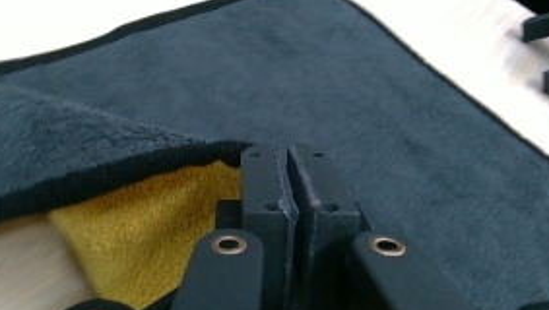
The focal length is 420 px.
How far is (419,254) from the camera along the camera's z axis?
0.237ft

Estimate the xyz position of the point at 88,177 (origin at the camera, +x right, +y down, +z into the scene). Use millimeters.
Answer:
(-74, 9, 162)

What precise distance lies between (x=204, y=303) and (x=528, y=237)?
257mm

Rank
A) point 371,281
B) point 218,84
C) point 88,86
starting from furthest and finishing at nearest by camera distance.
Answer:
point 218,84
point 88,86
point 371,281

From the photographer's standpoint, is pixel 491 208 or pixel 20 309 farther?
pixel 491 208

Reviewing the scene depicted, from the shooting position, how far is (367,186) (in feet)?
0.772

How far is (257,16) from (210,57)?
65 mm

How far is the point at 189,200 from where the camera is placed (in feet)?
0.585

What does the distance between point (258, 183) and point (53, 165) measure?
111 millimetres

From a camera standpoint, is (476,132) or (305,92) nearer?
(305,92)

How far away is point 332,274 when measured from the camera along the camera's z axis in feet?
0.268

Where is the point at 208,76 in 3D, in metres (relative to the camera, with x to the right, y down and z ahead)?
(-0.039, -0.046, 0.245)

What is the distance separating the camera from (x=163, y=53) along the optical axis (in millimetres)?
244

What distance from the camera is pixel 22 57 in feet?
0.682

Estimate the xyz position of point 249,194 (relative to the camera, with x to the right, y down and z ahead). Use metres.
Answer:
(-0.005, 0.008, 0.085)

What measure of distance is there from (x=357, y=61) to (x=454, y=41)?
138mm

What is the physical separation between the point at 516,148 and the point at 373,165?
133mm

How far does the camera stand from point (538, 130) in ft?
1.139

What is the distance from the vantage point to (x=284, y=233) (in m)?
0.080

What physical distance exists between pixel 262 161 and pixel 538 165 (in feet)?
0.924

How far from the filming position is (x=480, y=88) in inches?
14.04

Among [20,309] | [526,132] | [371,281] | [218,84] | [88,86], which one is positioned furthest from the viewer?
[526,132]

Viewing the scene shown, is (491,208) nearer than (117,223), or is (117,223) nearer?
(117,223)
